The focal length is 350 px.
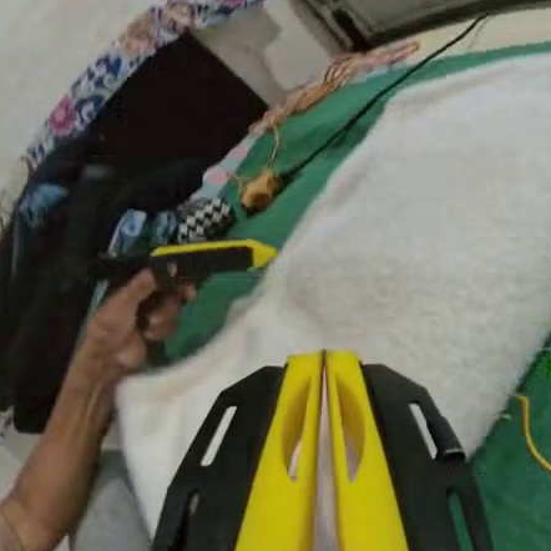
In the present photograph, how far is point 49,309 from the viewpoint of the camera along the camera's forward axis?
60.3cm

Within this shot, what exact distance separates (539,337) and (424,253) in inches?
3.87

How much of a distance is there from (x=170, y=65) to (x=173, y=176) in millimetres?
672

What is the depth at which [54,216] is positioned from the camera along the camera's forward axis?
0.58 m

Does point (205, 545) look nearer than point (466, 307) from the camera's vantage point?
Yes

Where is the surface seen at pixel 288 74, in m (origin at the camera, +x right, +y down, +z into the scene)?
(0.029, -0.827, 1.351)

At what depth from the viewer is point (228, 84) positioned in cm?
121.0

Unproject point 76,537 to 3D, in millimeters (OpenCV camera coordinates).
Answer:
(-293, 332, 351)

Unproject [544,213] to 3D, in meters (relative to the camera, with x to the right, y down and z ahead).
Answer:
(0.170, -0.050, 0.187)

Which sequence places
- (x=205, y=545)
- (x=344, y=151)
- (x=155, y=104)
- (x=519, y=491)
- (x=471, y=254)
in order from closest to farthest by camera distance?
(x=205, y=545), (x=519, y=491), (x=471, y=254), (x=344, y=151), (x=155, y=104)

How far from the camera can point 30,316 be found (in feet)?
1.94

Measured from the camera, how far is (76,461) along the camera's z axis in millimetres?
369

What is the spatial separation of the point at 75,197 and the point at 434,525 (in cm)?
71.6

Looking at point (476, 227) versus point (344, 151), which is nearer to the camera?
point (476, 227)

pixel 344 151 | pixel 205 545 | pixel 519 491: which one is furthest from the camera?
pixel 344 151

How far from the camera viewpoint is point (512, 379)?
0.17 metres

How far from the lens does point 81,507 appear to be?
0.37 meters

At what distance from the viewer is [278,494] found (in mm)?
65

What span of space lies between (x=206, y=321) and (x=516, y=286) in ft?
1.48

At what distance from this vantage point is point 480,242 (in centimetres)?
20.8

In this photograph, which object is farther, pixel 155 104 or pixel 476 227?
pixel 155 104

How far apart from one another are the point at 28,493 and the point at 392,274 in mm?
506

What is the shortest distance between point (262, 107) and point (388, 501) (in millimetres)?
1390
